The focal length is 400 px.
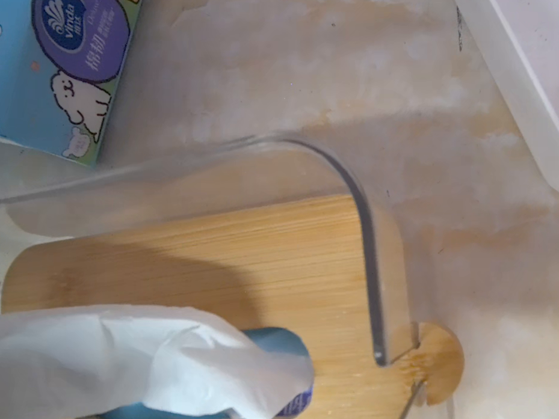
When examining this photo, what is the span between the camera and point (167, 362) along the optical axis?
0.139 meters

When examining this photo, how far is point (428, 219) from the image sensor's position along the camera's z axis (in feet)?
0.604

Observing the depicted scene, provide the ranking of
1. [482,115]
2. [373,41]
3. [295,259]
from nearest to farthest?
[295,259], [482,115], [373,41]

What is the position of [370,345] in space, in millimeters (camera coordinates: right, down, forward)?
(29, 40, 123)

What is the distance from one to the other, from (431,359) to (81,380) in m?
0.110

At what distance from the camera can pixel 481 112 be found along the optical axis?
0.587ft

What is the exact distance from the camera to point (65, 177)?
314mm

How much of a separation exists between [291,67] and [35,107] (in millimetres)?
132

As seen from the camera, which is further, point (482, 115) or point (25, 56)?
point (25, 56)

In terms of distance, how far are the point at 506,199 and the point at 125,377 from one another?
0.161 meters

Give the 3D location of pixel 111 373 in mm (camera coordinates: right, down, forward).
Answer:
(-50, 49, 144)

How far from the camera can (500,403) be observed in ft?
0.502

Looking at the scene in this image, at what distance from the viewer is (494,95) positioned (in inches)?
6.96

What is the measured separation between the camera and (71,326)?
0.144 m

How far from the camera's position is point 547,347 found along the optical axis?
0.146 metres

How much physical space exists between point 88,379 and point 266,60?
0.565ft

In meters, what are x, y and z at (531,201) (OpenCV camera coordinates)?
(0.112, -0.005, 0.160)

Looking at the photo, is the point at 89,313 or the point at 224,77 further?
the point at 224,77

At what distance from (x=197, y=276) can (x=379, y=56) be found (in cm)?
13.6

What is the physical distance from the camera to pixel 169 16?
289mm

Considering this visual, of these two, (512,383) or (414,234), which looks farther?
(414,234)

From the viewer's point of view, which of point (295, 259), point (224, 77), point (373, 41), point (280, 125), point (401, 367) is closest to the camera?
point (401, 367)
